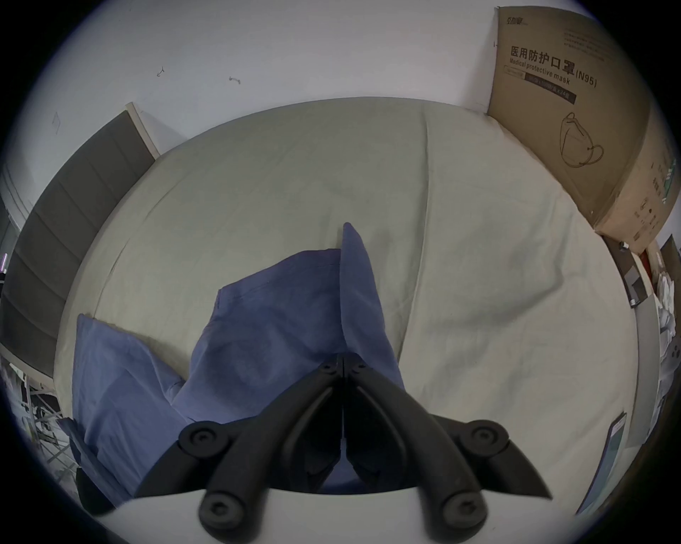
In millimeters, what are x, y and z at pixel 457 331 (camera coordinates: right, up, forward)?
(84, -43, 126)

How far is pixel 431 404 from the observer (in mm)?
104

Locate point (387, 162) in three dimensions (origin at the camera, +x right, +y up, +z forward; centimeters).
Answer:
(6.3, 14.8, 24.1)

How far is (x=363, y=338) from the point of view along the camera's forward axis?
0.122 m

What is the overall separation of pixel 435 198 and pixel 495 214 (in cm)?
7.7

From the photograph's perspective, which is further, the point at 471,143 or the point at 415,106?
the point at 415,106

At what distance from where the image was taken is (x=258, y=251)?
18.2 cm

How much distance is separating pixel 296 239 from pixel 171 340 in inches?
6.31

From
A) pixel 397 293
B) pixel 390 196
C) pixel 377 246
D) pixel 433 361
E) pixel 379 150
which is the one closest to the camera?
pixel 433 361

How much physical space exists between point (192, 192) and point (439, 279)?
39.4cm

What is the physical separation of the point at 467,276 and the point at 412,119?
0.395 m

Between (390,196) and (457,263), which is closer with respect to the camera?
(457,263)

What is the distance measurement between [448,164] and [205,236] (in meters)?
0.337

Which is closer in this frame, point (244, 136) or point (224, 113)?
point (244, 136)

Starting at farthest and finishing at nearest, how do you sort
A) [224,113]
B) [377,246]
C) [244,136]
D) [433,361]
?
[224,113], [244,136], [377,246], [433,361]

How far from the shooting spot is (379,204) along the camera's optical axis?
0.647ft

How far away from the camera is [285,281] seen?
0.154 meters

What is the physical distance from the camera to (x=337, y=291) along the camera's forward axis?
145 mm

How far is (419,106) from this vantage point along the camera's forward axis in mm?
419

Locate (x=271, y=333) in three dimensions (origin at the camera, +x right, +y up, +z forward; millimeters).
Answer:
(-50, -44, 137)

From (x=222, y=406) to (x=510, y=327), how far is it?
22.4 centimetres

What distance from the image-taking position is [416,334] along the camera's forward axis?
0.423ft

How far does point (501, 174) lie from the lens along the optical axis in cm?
22.4
